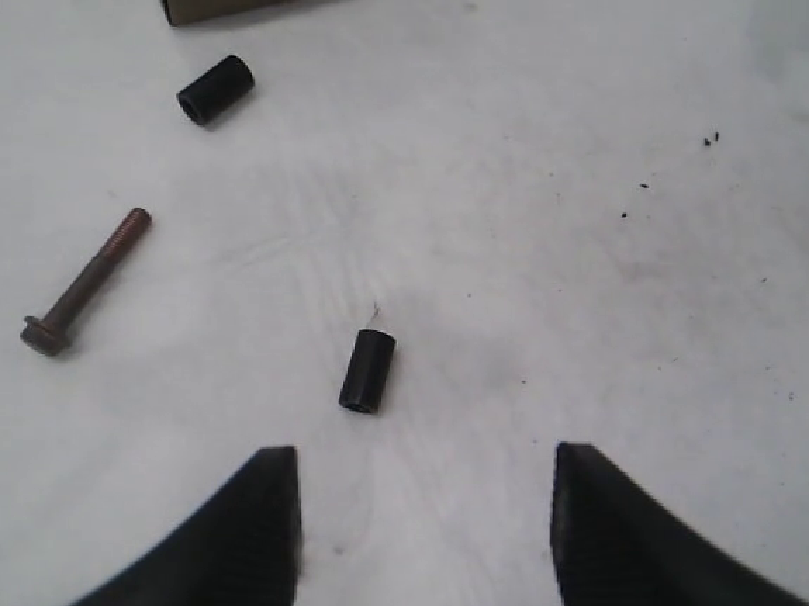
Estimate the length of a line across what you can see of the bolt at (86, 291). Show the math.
Real span ≈ 6.3 cm
Edges: (33, 346), (139, 238)
Span in the image = √((139 - 33)² + (346 - 238)²) = 151 px
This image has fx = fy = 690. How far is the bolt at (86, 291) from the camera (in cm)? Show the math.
Distance from the camera = focal length · real span / span in the image = 690 · 6.3 / 151 = 28.8 cm
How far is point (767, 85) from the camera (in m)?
0.403
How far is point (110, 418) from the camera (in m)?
0.283
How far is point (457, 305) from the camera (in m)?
0.325
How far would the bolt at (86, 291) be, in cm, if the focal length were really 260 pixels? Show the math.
Distance from the camera = focal length · real span / span in the image = 260 · 6.3 / 151 = 10.8 cm
